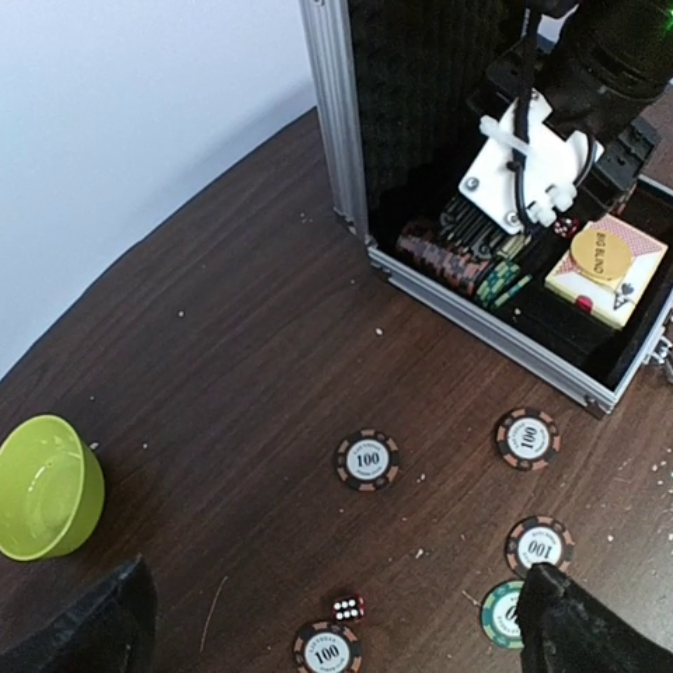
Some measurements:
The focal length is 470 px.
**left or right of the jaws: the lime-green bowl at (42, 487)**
Left.

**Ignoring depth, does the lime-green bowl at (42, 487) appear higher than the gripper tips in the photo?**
Yes.

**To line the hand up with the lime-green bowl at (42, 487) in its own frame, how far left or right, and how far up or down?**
Left 0.244 m, down 0.153 m.

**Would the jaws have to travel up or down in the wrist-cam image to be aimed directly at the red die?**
Down.

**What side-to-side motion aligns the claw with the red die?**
Right 0.007 m.

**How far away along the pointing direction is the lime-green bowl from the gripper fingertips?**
0.191 m.

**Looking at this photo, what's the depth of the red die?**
0.242 m.

